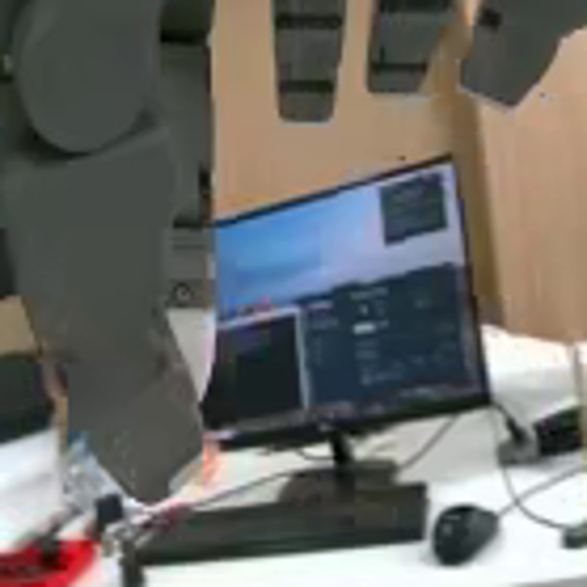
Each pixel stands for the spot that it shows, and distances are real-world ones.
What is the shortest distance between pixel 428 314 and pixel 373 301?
93 millimetres

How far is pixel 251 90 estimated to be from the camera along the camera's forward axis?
284.7cm

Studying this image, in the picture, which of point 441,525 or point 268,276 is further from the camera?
point 268,276

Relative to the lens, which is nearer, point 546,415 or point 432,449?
point 546,415

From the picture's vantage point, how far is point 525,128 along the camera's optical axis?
2.451m

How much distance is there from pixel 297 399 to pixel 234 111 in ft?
6.686

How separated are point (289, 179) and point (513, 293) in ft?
3.580

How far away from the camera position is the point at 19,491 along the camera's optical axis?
46.64 inches

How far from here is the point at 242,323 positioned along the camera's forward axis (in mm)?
1059

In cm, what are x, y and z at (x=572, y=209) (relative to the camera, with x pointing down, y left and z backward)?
(-26.3, -115.0, -241.6)

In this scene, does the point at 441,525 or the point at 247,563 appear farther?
the point at 247,563

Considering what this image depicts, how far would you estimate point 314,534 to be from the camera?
787 millimetres

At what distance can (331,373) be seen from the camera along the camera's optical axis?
39.49 inches

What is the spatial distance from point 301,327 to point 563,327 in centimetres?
176.2

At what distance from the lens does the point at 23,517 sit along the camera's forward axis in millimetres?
1177

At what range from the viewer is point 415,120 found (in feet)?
8.989

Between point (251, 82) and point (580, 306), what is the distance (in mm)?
1674

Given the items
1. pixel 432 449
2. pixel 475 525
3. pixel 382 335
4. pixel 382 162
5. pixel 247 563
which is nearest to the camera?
pixel 475 525

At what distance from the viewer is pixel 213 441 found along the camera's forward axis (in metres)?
1.043

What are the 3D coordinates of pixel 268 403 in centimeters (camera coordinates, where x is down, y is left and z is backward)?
(14.7, 4.6, -102.7)

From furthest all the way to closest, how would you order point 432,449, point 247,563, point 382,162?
point 382,162 → point 432,449 → point 247,563

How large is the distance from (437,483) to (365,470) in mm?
132

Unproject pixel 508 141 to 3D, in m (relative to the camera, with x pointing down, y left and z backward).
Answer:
(-0.483, -0.906, -2.459)
